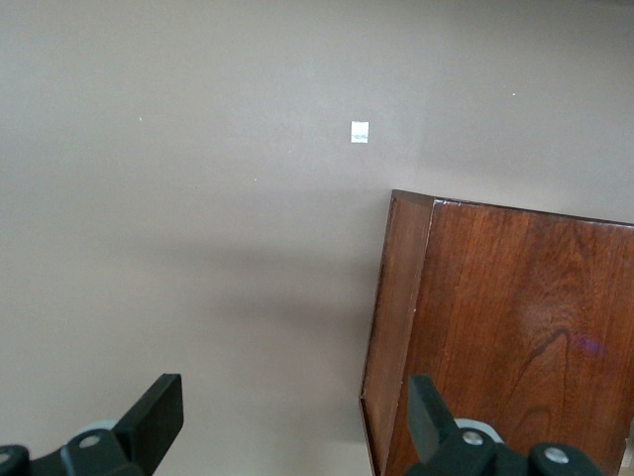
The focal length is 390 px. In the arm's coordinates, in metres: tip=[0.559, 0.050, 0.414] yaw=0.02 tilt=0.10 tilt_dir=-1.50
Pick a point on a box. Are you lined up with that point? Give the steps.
Box: pixel (505, 338)
Where the gripper would land: (311, 230)
Error right in the image: about 0.199 m
Error up in the image: about -0.082 m
Image right, in the arm's axes = (cos(yaw), sin(yaw)) = (cos(0.02), sin(0.02)) = (1.000, 0.020)
Image up, in the arm's axes = (-sin(yaw), cos(yaw)) = (-0.020, 1.000)
Move = error right * image right + error up * image up = 0.199 * (1.000, 0.020) + (-0.082) * (-0.020, 1.000) = (0.201, -0.078) m
New position = tip + move = (0.559, 0.050) + (0.201, -0.078) = (0.760, -0.028) m
Distance to move = sqrt(0.201^2 + (-0.078)^2) = 0.216 m
Lined up (within 0.02 m)? 0.216 >= 0.02, so no
